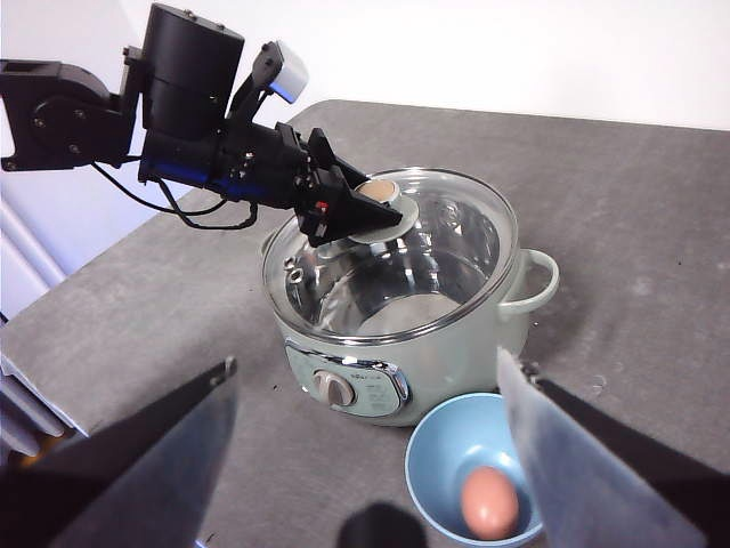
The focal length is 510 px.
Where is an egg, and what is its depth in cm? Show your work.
Position in the image: (492, 502)
Edges: (461, 503), (518, 503)
Size in the image = 518 - 461 = 57 px
Actual size ≈ 4.2 cm
Depth = focal length * actual size / size in the image = 510 * 4.2 / 57 = 37.6 cm
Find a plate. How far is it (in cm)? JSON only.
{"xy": [440, 458], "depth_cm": 42.9}
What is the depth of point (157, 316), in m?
0.696
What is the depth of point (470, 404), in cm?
42.8
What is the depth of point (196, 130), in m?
0.350
